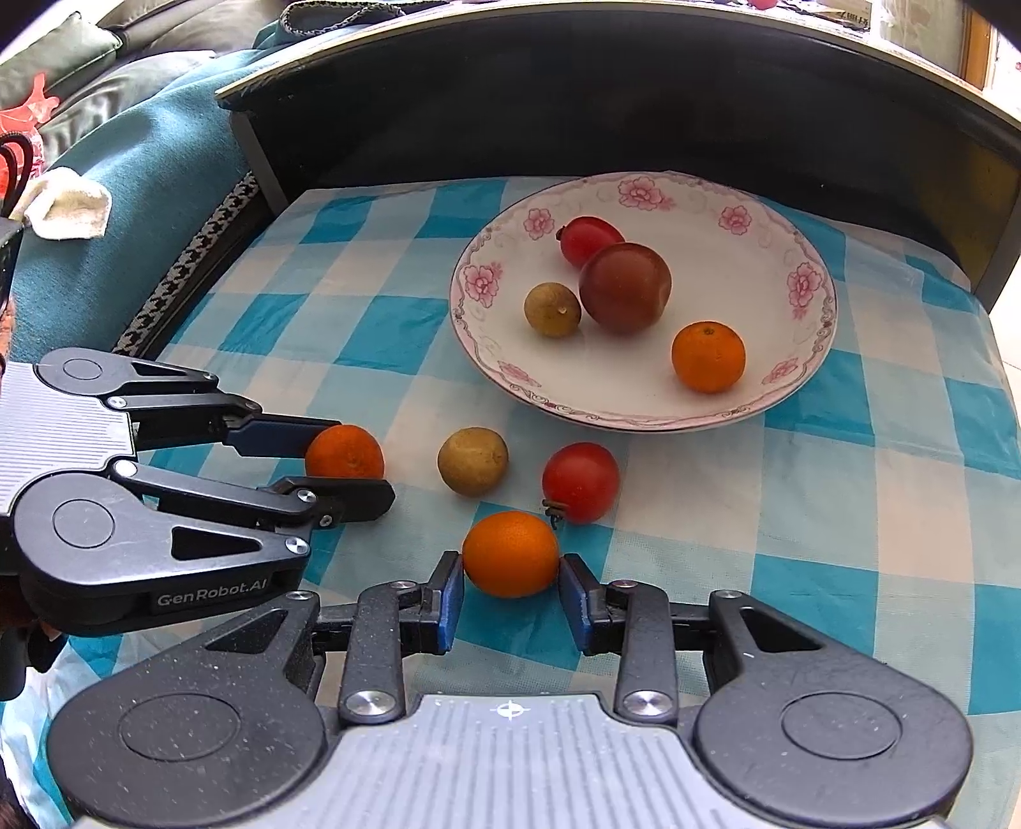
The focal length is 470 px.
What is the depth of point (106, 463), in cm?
10.2
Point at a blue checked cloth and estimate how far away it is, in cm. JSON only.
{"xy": [863, 505], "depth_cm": 15.4}
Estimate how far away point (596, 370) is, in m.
0.207
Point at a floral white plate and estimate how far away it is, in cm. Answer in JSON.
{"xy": [746, 271], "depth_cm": 21.4}
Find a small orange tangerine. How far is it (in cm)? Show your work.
Position in the image: (512, 551)
Edges: (505, 511), (516, 597)
Size in pixels = sqrt((516 - 505)**2 + (597 - 511)**2) = 87 px
Real size ~ 2.7 cm
Distance from the camera = focal length * real size / size in pixels = 470 * 2.7 / 87 = 14.6 cm
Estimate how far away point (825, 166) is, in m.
0.204
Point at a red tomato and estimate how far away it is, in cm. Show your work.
Position in the image: (579, 476)
Edges: (555, 453), (610, 508)
Size in pixels = sqrt((610 - 555)**2 + (508 - 453)**2) = 78 px
Real size ~ 2.8 cm
Distance from the camera = focal length * real size / size in pixels = 470 * 2.8 / 78 = 16.9 cm
